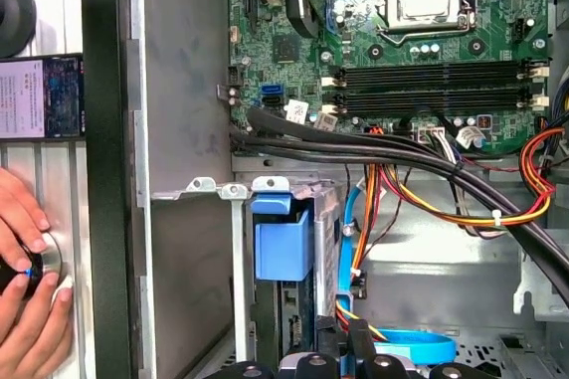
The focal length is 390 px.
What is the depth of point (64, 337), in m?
0.379
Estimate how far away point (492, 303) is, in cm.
31.8
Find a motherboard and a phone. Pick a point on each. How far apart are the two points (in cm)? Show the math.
Motherboard: at (363, 34), depth ≈ 31.0 cm
Phone: at (41, 87), depth ≈ 37.0 cm
Gap across the image ≈ 30.1 cm
Depth gap = 37.0 - 31.0 = 6.0 cm
Straight-line distance = sqrt(gap across the image^2 + depth gap^2) = sqrt(30.1^2 + 6.0^2) = 30.7 cm
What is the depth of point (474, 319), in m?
0.321
